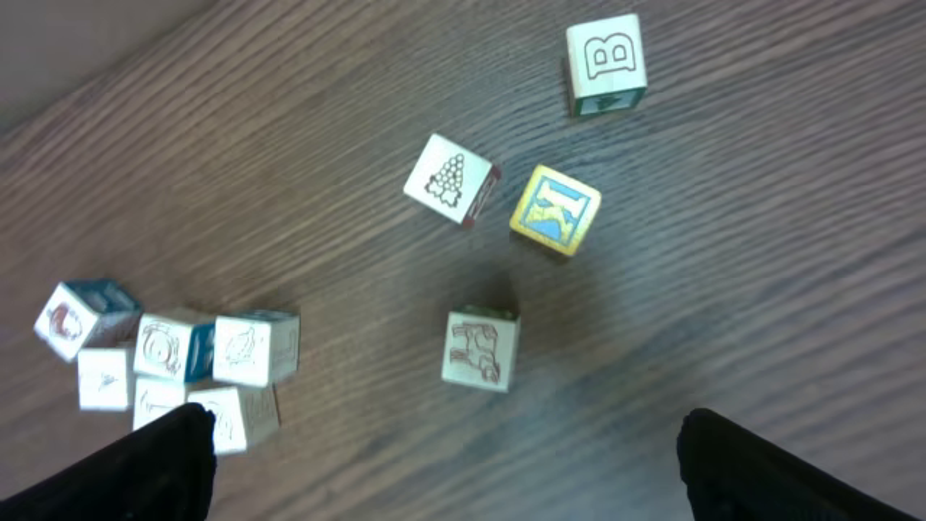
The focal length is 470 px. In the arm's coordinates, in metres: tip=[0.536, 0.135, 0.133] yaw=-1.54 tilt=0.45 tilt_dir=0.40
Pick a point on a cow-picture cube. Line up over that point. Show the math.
Cow-picture cube: at (91, 311)
Going straight down, the gripper lands at: (503, 335)
Error right in the picture: about -0.219 m
Error up in the picture: about 0.003 m
Picture right, in the arm's axes = (cos(yaw), sin(yaw)) = (cos(-1.54), sin(-1.54)) = (0.031, -1.000)
Picture up, in the arm's axes = (-sin(yaw), cos(yaw)) = (1.000, 0.031)
Move = error right * picture right + error up * picture up = -0.219 * (0.031, -1.000) + 0.003 * (1.000, 0.031) = (-0.004, 0.219) m
Goal = tip + move = (0.536, 0.135) + (-0.004, 0.219) = (0.532, 0.354) m
Length of the move = sqrt((-0.004)^2 + 0.219^2) = 0.219 m
Lined up before the move (within 0.02 m)? 0.219 >= 0.02, so no
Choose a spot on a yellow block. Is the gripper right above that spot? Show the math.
Yellow block: at (557, 204)
Going straight down, the gripper lands at: (503, 335)
Error right in the picture: about 0.022 m
Error up in the picture: about 0.055 m
Picture right, in the arm's axes = (cos(yaw), sin(yaw)) = (cos(-1.54), sin(-1.54)) = (0.031, -1.000)
Picture up, in the arm's axes = (-sin(yaw), cos(yaw)) = (1.000, 0.031)
Move = error right * picture right + error up * picture up = 0.022 * (0.031, -1.000) + 0.055 * (1.000, 0.031) = (0.056, -0.020) m
Goal = tip + move = (0.536, 0.135) + (0.056, -0.020) = (0.592, 0.115) m
Length of the move = sqrt(0.056^2 + (-0.020)^2) = 0.059 m
Lined up (within 0.02 m)? 0.059 >= 0.02, so no
